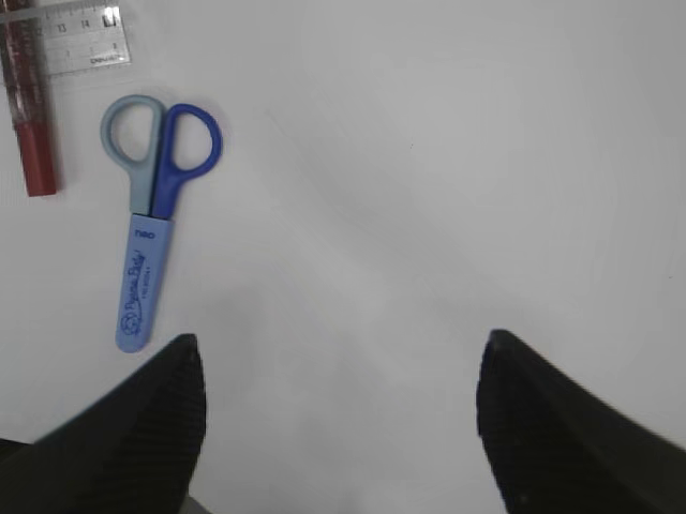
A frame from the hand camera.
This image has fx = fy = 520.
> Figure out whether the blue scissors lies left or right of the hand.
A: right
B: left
B: left
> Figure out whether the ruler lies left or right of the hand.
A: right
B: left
B: left
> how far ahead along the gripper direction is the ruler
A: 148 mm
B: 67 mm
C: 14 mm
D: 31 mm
A: 148 mm
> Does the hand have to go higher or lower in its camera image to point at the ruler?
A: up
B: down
A: up
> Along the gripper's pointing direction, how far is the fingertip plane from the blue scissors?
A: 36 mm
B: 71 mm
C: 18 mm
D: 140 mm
D: 140 mm
